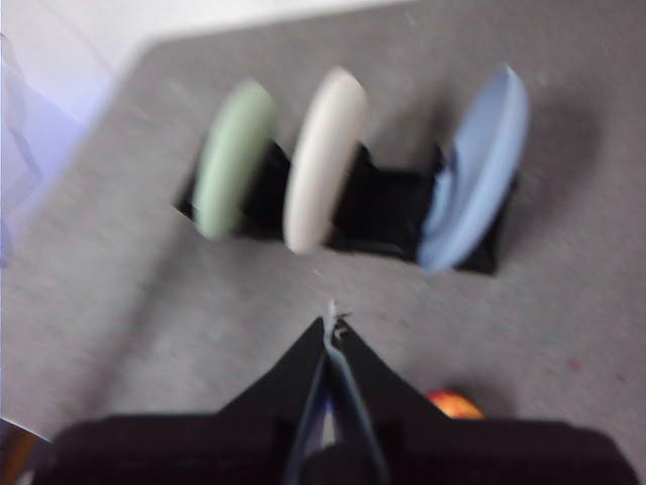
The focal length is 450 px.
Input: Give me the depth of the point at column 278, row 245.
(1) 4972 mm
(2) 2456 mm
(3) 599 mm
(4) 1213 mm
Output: (3)
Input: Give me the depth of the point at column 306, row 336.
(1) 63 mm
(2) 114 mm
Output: (2)
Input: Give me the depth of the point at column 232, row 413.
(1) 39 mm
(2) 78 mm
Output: (2)
